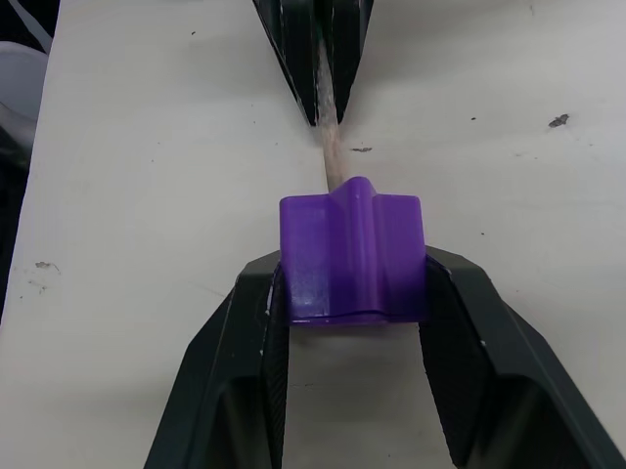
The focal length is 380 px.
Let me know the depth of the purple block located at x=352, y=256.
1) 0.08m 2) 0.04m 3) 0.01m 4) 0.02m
1)
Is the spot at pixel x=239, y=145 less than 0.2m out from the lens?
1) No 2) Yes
2)
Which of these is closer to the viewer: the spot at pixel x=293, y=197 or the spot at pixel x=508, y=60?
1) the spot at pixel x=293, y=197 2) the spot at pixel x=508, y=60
1)
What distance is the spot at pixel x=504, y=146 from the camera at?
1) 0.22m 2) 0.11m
2)
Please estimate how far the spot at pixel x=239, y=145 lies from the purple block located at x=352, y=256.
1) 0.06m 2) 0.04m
1)
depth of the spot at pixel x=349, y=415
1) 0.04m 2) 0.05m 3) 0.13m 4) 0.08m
4)
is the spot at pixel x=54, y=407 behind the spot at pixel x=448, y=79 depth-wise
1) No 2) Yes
1)
